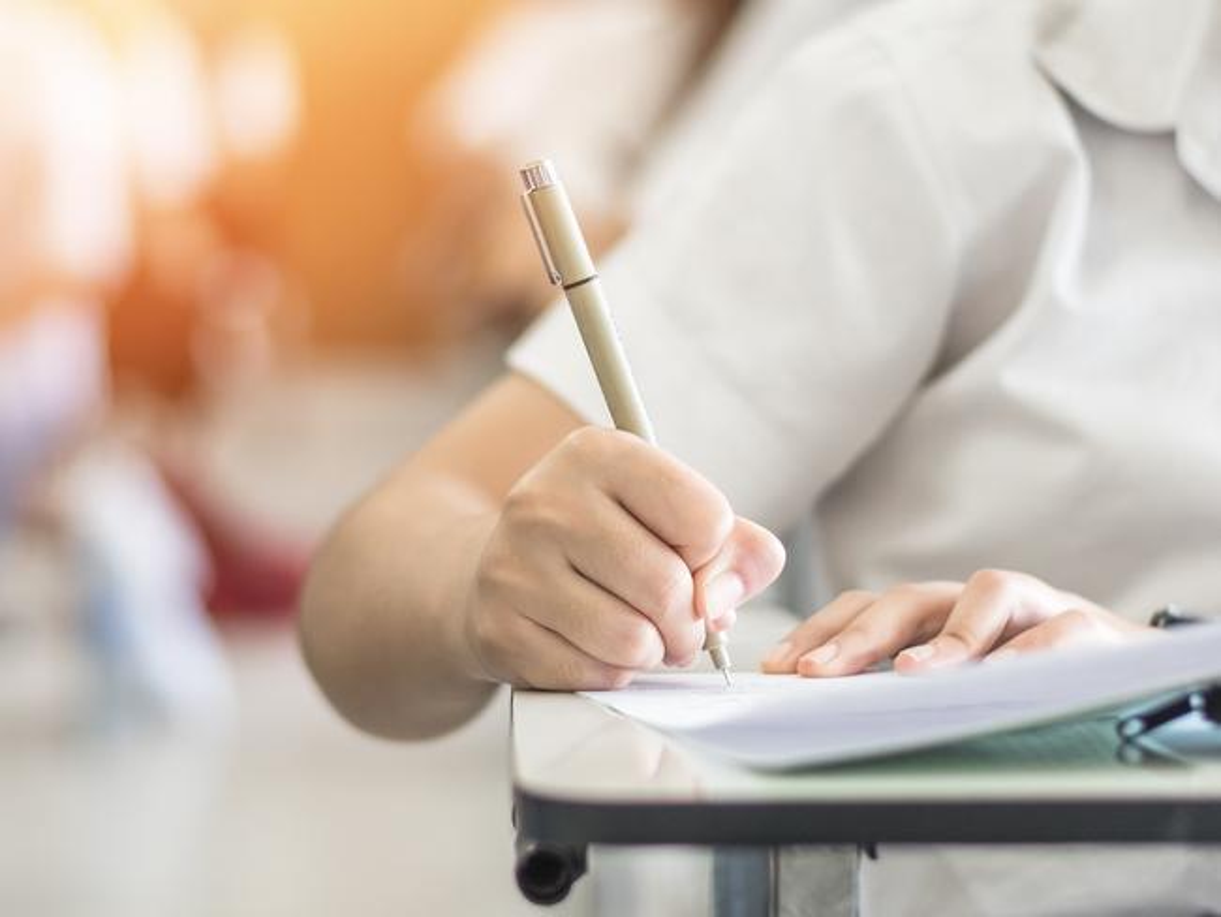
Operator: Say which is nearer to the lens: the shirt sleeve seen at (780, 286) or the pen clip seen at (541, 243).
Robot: the pen clip
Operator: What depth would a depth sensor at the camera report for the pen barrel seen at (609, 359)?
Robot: ~82.2 centimeters
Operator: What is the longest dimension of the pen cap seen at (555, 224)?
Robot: ~3.3 centimeters
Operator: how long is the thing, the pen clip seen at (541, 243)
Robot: ~2.5 centimeters
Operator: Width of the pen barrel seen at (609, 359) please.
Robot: ~0.8 centimeters
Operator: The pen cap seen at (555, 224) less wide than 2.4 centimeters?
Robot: yes
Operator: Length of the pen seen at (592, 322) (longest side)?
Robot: ~14.2 centimeters
